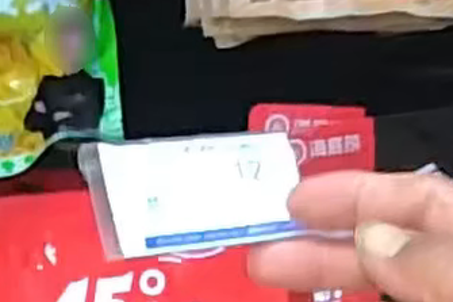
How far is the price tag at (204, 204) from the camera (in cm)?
31.4
